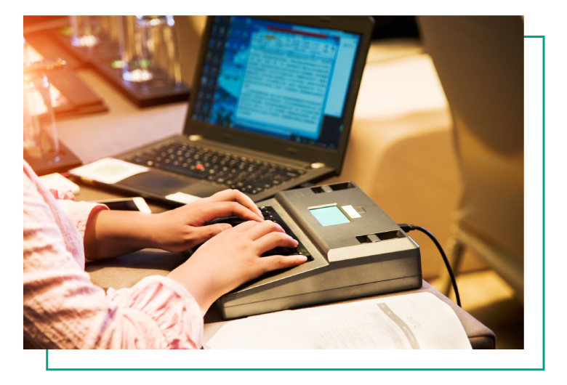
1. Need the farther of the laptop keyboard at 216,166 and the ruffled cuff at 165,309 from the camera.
The laptop keyboard is further away.
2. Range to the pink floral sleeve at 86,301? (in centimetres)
I'd estimate 72.9 cm.
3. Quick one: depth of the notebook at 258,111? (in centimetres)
I'd say 118.7 cm.
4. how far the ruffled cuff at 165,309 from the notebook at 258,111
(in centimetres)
Close to 49.1 cm.
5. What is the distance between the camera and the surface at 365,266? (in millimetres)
The surface at 365,266 sits about 822 mm away.
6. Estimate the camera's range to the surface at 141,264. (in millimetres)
That's 902 mm.
